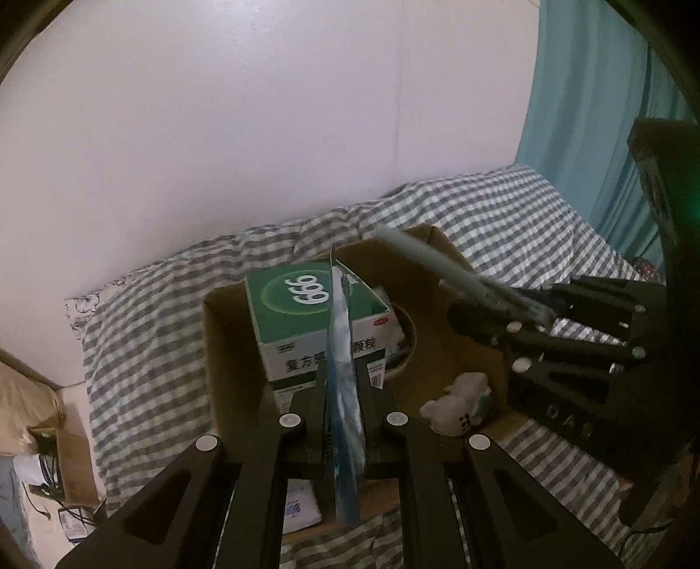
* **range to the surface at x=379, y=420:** 8 centimetres
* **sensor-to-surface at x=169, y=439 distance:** 20 centimetres
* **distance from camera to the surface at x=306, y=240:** 32 centimetres
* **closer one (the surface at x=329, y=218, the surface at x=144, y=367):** the surface at x=144, y=367
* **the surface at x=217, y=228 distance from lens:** 32 centimetres
